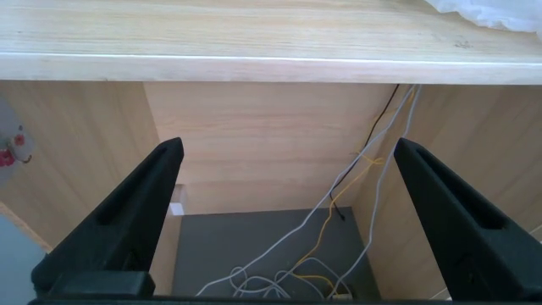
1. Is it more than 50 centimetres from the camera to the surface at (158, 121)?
yep
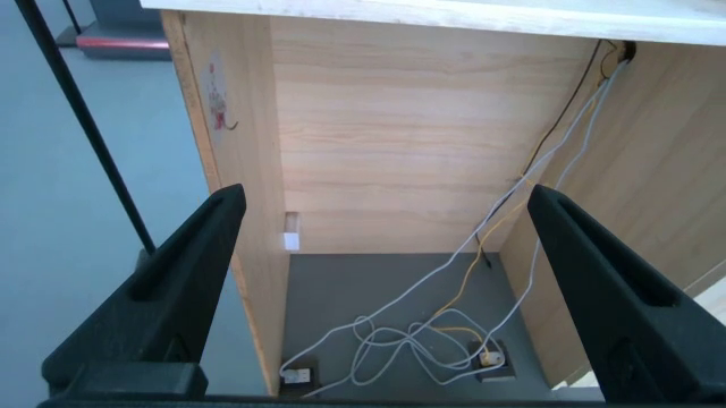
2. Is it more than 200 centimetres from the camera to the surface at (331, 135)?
nope
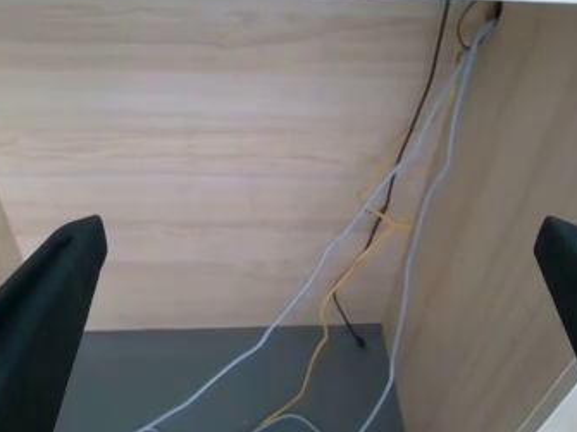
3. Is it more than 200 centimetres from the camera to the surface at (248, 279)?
nope
